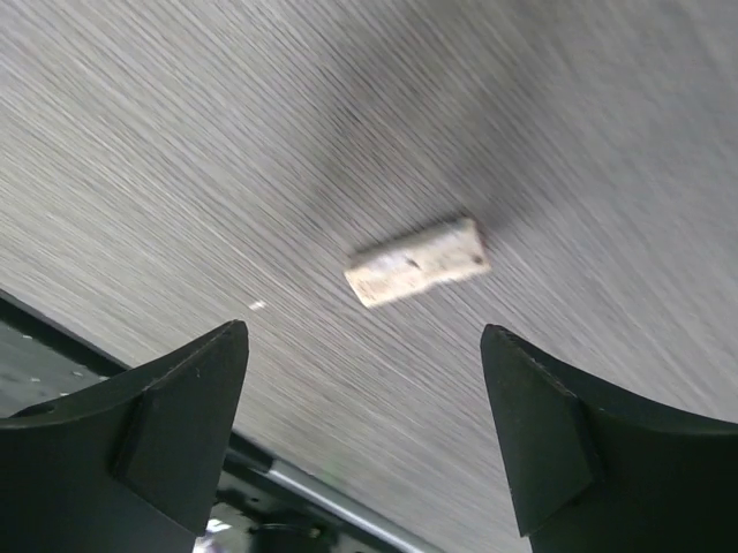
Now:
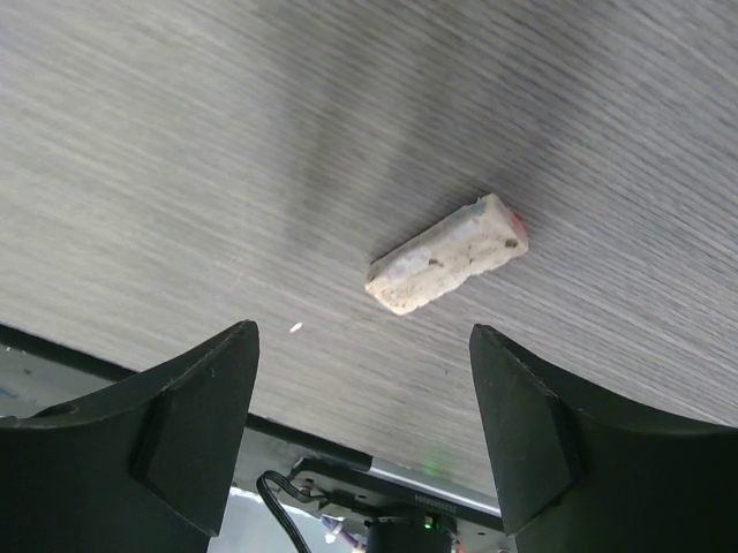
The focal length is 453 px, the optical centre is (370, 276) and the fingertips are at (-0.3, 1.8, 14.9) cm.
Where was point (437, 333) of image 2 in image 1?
[385, 334]
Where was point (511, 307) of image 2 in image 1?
[454, 320]
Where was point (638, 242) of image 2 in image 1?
[564, 284]
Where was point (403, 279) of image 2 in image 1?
[382, 273]
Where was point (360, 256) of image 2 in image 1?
[343, 247]
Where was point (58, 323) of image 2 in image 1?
out of view
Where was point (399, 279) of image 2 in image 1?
[378, 272]
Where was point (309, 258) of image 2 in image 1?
[297, 240]
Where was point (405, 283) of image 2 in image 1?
[381, 278]
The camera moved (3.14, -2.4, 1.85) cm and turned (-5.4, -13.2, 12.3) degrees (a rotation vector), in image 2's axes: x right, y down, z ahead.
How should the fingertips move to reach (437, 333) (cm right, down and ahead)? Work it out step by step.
In image 1: (385, 334)
Lens distortion: small
Without the rotation = (385, 334) rotated by (5.4, 13.2, -12.3) degrees = (499, 276)
Disparity in x = 499 - 437 = 62 px
Pixels from centre = 499 - 370 = 129 px
Depth = (focal length * move right - pixels from centre * move ahead) / disparity = (453 * 3.14 - 129 * 1.85) / 62 = (1422.42 - 238.65) / 62 = 1183.77 / 62 = 19.1 cm
Right of the camera = (x - centre x) * depth / focal length = (437 - 370) * 19.1 / 453 = 2.8 cm
Down from the camera = (y - centre y) * depth / focal length = (333 - 276) * 19.1 / 453 = 2.4 cm
Offset = (right, down, depth) - fingertips = (2.8, 2.4, 19.1) - (-0.3, 1.8, 14.9) = (3.1, 0.6, 4.2) cm
Between the fingers? no
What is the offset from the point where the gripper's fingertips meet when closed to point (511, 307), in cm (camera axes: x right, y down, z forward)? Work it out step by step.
In image 1: (454, 320)
Lens distortion: small
Without the rotation = (454, 320) rotated by (5.4, 13.2, -12.3) degrees = (571, 247)
Disparity in x = 571 - 511 = 60 px
Pixels from centre = 571 - 370 = 201 px
Depth = (focal length * move right - pixels from centre * move ahead) / disparity = (453 * 3.14 - 201 * 1.85) / 60 = (1422.42 - 371.85) / 60 = 1050.57 / 60 = 17.5 cm
Right of the camera = (x - centre x) * depth / focal length = (511 - 370) * 17.5 / 453 = 5.4 cm
Down from the camera = (y - centre y) * depth / focal length = (307 - 276) * 17.5 / 453 = 1.2 cm
Offset = (right, down, depth) - fingertips = (5.4, 1.2, 17.5) - (-0.3, 1.8, 14.9) = (5.7, -0.6, 2.6) cm
Between the fingers? no
